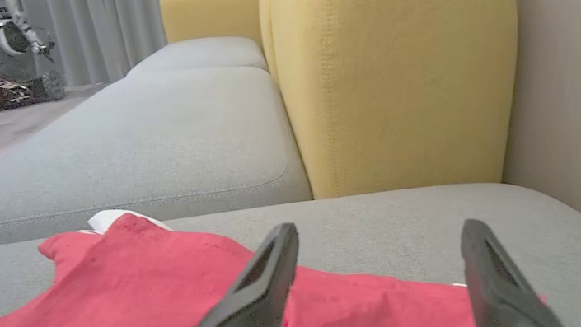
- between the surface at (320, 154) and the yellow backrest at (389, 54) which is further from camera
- I'd go with the surface at (320, 154).
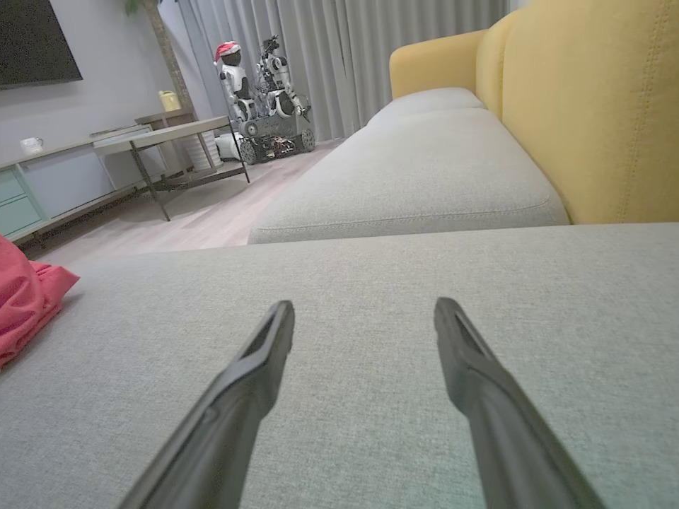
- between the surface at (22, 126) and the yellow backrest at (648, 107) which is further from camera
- I'd go with the surface at (22, 126).
